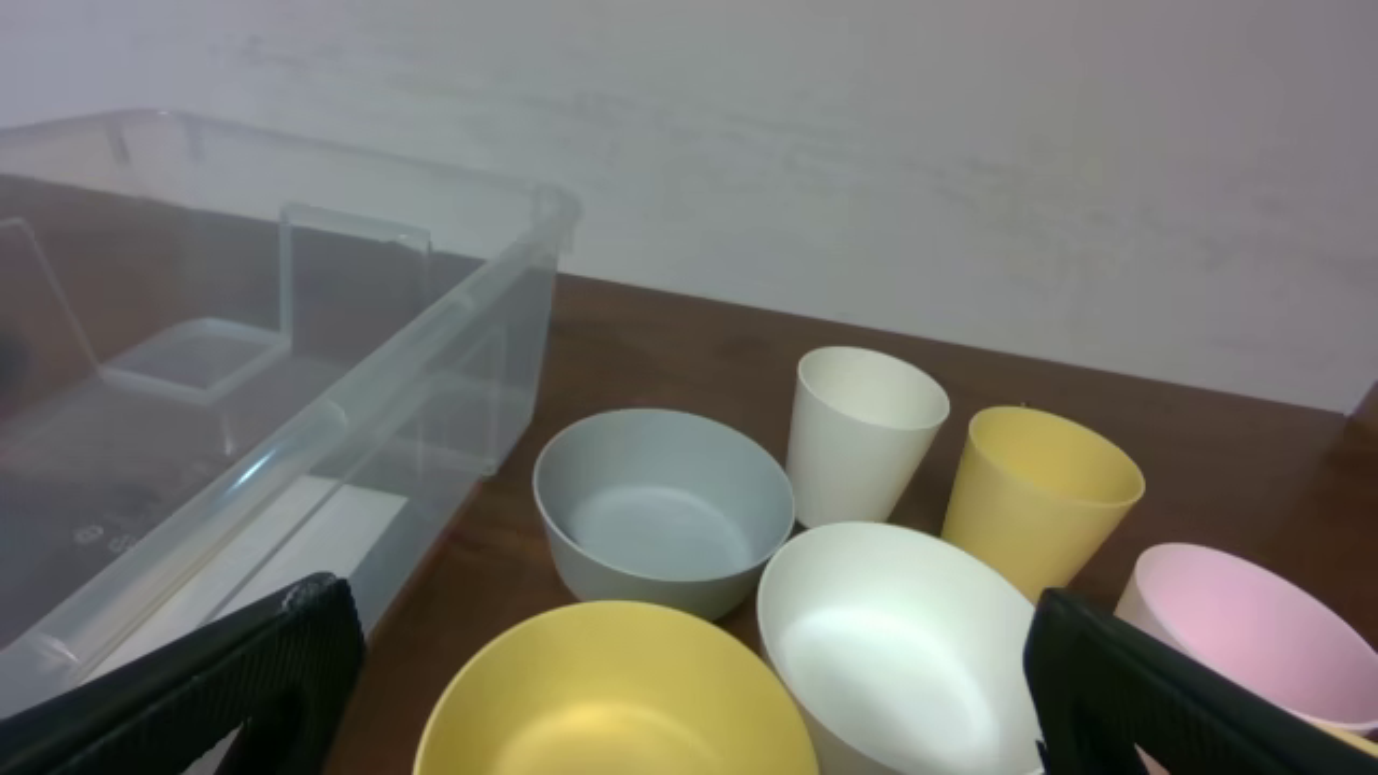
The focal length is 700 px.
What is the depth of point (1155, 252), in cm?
56.0
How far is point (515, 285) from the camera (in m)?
0.299
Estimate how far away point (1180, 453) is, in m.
0.512
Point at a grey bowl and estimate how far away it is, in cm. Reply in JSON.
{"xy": [662, 491], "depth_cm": 38.0}
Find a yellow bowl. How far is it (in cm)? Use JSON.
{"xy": [614, 689], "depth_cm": 26.2}
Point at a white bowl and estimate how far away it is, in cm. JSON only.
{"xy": [896, 621], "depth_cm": 31.8}
